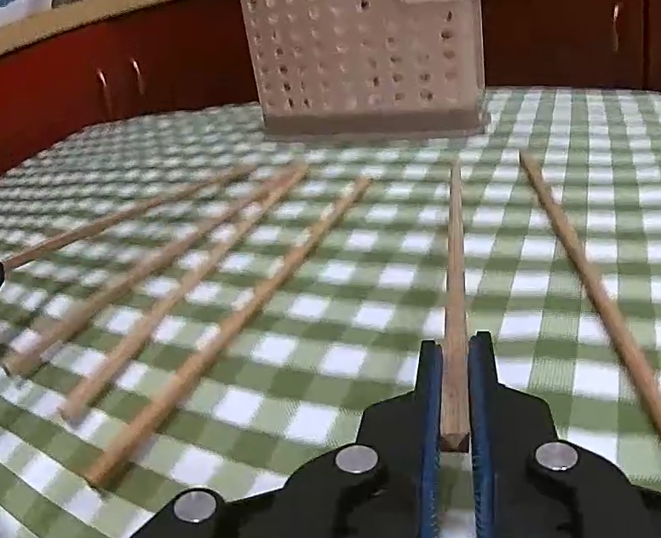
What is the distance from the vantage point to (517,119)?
1.251 feet

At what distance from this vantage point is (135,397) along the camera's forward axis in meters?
0.191

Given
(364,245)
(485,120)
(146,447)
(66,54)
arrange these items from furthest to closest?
(66,54)
(485,120)
(364,245)
(146,447)

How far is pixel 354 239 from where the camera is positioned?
264mm

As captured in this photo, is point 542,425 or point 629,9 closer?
point 542,425

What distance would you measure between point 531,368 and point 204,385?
0.118m

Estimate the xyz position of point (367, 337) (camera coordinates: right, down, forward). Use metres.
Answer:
(0.014, 0.026, 0.196)

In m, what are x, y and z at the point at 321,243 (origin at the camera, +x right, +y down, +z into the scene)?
(-0.005, -0.013, 0.267)

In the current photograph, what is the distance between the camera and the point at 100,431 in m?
0.178

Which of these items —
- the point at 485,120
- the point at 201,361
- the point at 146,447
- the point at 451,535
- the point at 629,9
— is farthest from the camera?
the point at 629,9

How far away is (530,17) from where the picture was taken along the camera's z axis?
2.046 ft

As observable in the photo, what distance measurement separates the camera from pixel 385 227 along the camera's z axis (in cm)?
27.0

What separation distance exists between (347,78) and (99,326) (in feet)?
0.813

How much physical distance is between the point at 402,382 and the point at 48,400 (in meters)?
0.151

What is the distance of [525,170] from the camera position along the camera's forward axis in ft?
0.973

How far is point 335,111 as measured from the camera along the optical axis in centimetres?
38.6

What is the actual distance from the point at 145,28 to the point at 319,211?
72.0cm

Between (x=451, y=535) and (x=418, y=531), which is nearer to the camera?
(x=418, y=531)

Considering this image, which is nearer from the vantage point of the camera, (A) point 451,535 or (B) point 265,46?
(A) point 451,535

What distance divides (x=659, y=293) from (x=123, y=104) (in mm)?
876

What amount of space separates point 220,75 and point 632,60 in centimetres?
72.9

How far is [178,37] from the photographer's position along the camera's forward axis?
86.5 cm

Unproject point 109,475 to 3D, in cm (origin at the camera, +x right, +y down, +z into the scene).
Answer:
(-7.6, 6.7, 15.3)
